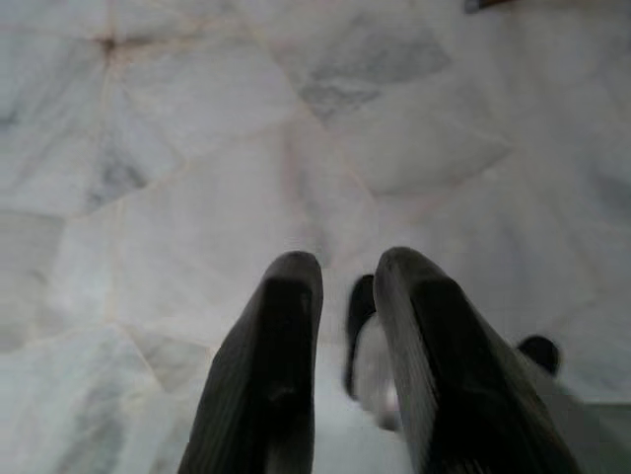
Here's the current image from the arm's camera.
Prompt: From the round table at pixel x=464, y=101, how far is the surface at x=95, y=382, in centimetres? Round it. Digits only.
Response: not found

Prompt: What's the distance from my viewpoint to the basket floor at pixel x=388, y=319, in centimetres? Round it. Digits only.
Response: basket floor not found

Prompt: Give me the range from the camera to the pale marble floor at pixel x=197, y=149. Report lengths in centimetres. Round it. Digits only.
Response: 71

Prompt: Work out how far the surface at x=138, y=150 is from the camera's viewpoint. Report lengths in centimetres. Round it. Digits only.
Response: 71

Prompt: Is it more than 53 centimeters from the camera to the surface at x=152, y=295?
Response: yes

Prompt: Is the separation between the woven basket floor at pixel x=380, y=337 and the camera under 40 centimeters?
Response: no woven basket floor visible

